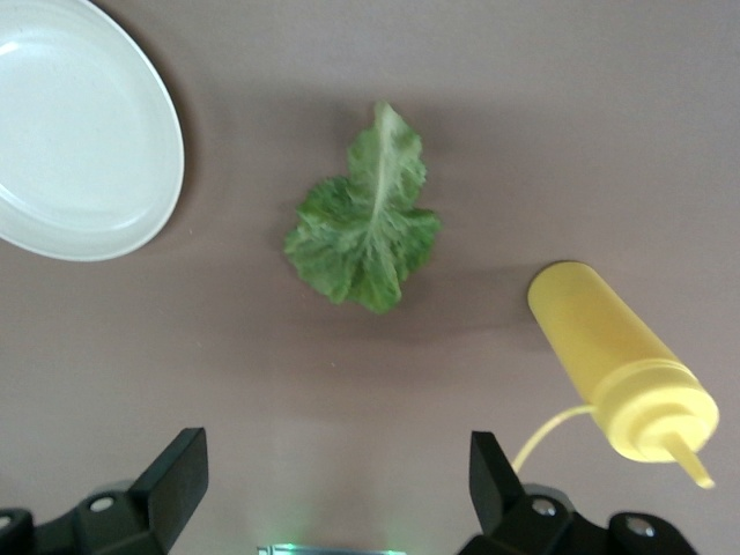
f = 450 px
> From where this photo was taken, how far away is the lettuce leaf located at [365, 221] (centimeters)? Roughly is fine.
It's 36 centimeters away.
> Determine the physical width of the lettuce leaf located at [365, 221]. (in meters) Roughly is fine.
About 0.14 meters, judging by the image.
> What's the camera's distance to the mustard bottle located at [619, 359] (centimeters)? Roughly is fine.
About 28 centimeters from the camera.
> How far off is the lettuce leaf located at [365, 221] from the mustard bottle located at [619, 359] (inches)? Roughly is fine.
Roughly 8 inches in a straight line.
